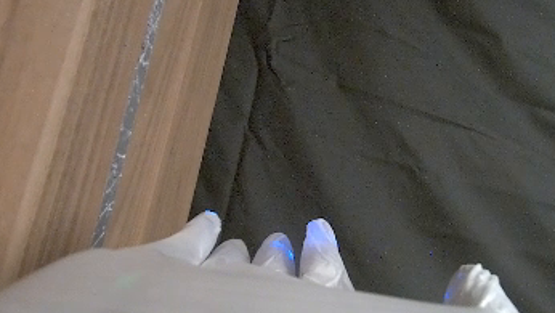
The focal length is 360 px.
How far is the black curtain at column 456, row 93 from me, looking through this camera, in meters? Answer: 0.611 m
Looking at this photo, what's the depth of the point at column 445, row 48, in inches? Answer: 24.8 in
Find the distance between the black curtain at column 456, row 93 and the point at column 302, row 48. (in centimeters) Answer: 27.1 cm
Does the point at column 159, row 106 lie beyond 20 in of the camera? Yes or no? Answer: no
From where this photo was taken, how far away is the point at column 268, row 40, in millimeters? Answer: 595 mm
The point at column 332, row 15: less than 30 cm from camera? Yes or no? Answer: no
